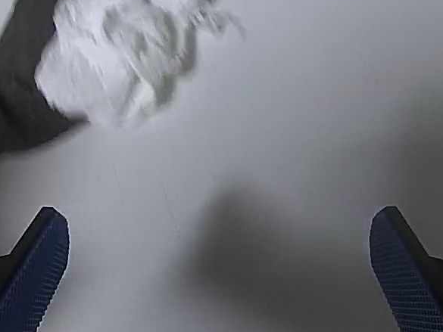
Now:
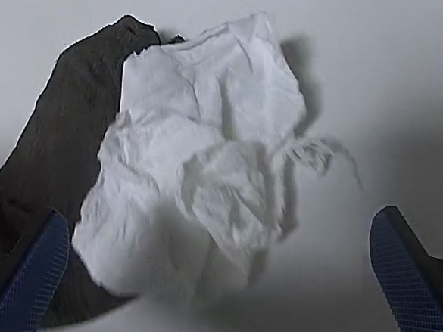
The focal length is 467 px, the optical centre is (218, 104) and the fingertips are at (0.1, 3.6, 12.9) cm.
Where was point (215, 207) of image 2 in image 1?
[127, 37]
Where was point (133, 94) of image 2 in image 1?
out of view
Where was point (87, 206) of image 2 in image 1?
[46, 54]
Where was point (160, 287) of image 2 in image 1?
[97, 110]
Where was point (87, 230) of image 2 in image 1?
[46, 72]
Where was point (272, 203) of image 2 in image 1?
[175, 46]
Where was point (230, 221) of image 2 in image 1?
[138, 47]
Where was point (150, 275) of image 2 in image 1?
[90, 98]
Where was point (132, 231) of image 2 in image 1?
[76, 69]
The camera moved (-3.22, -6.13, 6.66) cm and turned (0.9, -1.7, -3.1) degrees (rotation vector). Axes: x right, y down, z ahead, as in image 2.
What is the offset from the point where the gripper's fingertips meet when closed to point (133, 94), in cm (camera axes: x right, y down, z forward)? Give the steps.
In image 1: out of view, so can't triangulate
Estimated depth ≈ 16.4 cm
Right of the camera = (x - centre x) · depth / focal length = (133 - 218) · 16.4 / 467 = -3.0 cm
Down from the camera = (y - centre y) · depth / focal length = (94 - 104) · 16.4 / 467 = -0.4 cm
From the fingertips = (right, down, depth) - fingertips = (-3.0, -0.4, 16.4) - (0.1, 3.6, 12.9) = (-3.1, -4.0, 3.5) cm
Is that point where the fingertips would close? no
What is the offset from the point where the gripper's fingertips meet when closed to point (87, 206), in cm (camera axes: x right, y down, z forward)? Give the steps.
In image 1: (46, 54)
Lens distortion: significant, but it mostly cancels in the depth
Corrected for the turn = (46, 54) rotated by (-0.9, 1.7, 3.1) degrees = (65, 53)
Disparity in y = 53 - 206 = -153 px
Pixels from centre = 53 - 104 = -51 px
Depth = (focal length · move down - pixels from centre · move ahead) / disparity = (467 · (-6.13) - (-51) · 6.66) / (-153) = (-2862.71 - (-339.66)) / (-153) = -2523.05 / (-153) = 16.5 cm
Right of the camera ≈ -4.9 cm
Down from the camera ≈ 3.8 cm
From the fingertips = (right, down, depth) - fingertips = (-4.9, 3.8, 16.5) - (0.1, 3.6, 12.9) = (-5.0, 0.2, 3.6) cm
Is that point where the fingertips would close? no
